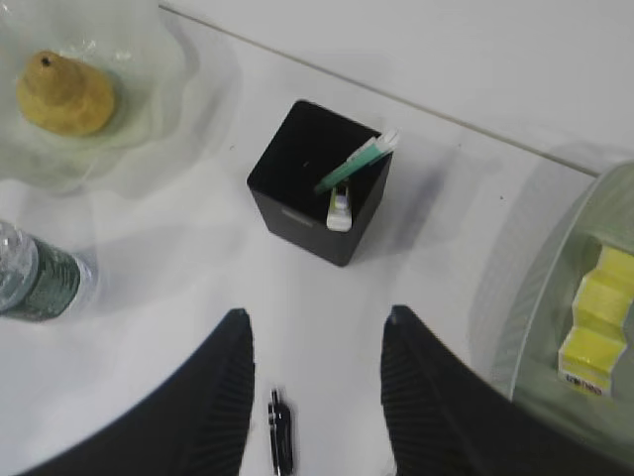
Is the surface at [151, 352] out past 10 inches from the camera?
yes
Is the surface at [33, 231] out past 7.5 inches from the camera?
yes
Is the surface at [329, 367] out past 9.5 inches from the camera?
yes
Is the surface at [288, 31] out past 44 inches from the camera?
no
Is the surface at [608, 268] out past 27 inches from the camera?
no
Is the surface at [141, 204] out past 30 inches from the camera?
no
